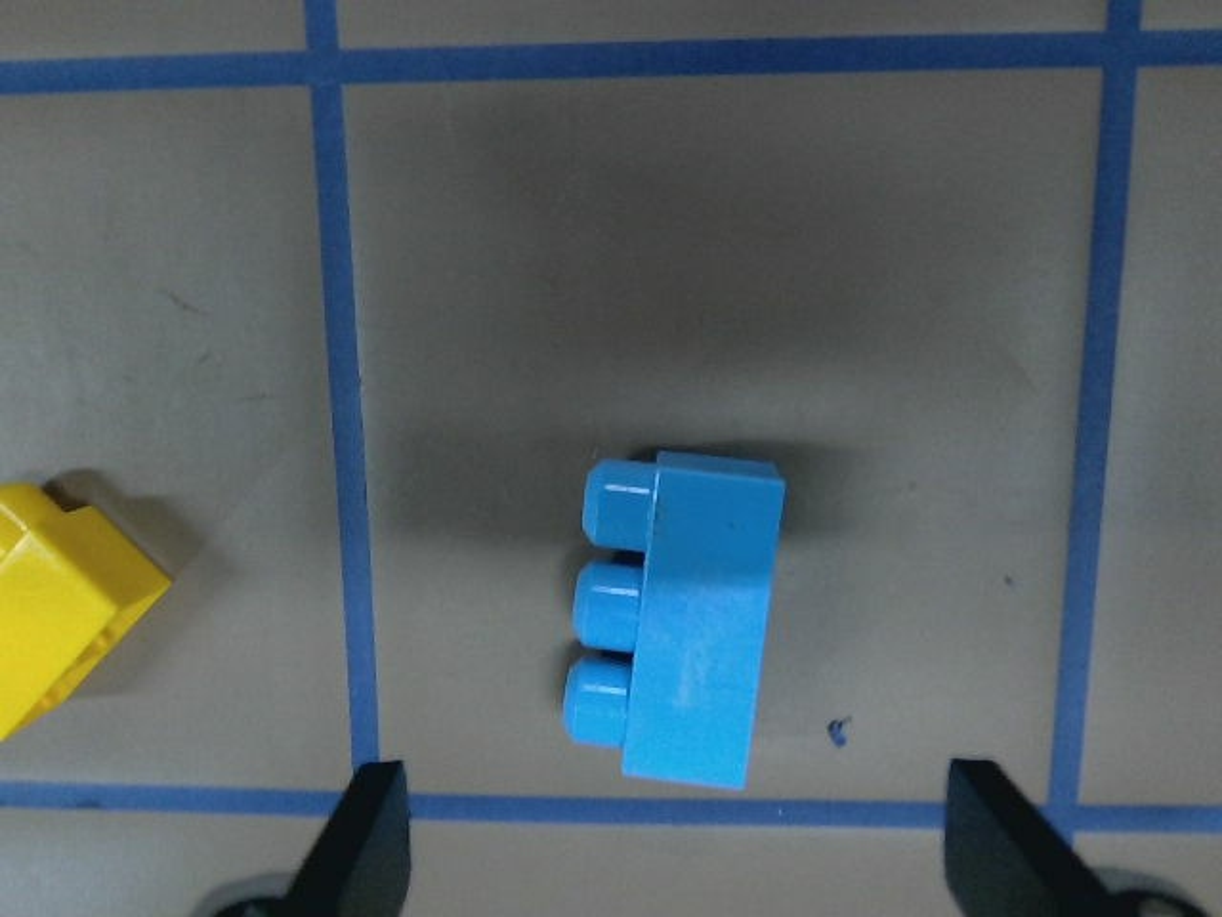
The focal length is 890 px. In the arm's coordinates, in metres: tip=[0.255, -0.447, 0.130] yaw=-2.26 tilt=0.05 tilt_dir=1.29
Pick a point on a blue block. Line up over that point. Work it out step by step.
Blue block: pixel (673, 702)
Spot straight below the gripper: (678, 614)
Offset right in the picture ≈ -0.001 m
Offset up in the picture ≈ -0.027 m
Picture right, in the arm's axes = (cos(yaw), sin(yaw)) = (cos(-2.26), sin(-2.26)) = (-0.636, -0.772)
Picture up, in the arm's axes = (-sin(yaw), cos(yaw)) = (0.772, -0.636)
Move = offset right * picture right + offset up * picture up = -0.001 * (-0.636, -0.772) + (-0.027) * (0.772, -0.636) = (-0.020, 0.018) m
Target = tip + move = (0.255, -0.447) + (-0.020, 0.018) = (0.235, -0.429) m
Length of the move = sqrt((-0.020)^2 + 0.018^2) = 0.027 m
Lined up already (within 0.02 m)? 0.027 >= 0.02, so no
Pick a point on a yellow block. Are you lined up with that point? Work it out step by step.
Yellow block: pixel (79, 583)
Spot straight below the gripper: (678, 614)
Offset right in the picture ≈ -0.178 m
Offset up in the picture ≈ 0.010 m
Picture right, in the arm's axes = (cos(yaw), sin(yaw)) = (cos(-2.26), sin(-2.26)) = (-0.636, -0.772)
Picture up, in the arm's axes = (-sin(yaw), cos(yaw)) = (0.772, -0.636)
Move = offset right * picture right + offset up * picture up = -0.178 * (-0.636, -0.772) + 0.010 * (0.772, -0.636) = (0.121, 0.131) m
Target = tip + move = (0.255, -0.447) + (0.121, 0.131) = (0.376, -0.316) m
Length of the move = sqrt(0.121^2 + 0.131^2) = 0.178 m
Lined up (within 0.02 m)? 0.178 >= 0.02, so no
